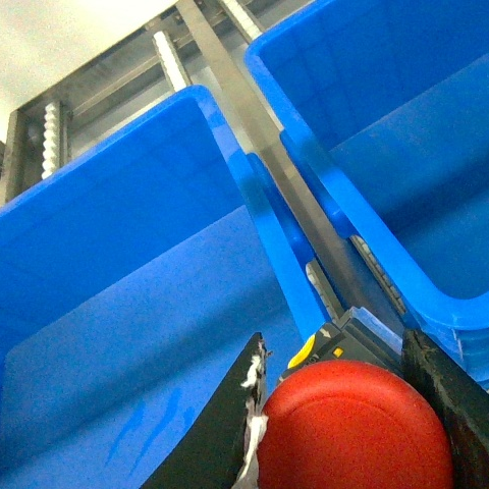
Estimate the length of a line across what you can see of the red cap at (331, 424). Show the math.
Real size ~ 3.2 cm
Edges: (268, 424), (440, 424)
Apparent size = 440 - 268 = 172 px
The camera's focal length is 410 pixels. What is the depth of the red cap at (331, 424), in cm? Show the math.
Distance = focal length * real size / apparent size = 410 * 3.2 / 172 = 7.6 cm
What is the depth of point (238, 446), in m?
0.07
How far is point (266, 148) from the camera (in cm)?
51.0
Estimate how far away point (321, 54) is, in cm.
39.8
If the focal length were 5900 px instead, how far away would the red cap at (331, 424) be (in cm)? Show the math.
Distance = focal length * real size / apparent size = 5900 * 3.2 / 172 = 109.8 cm
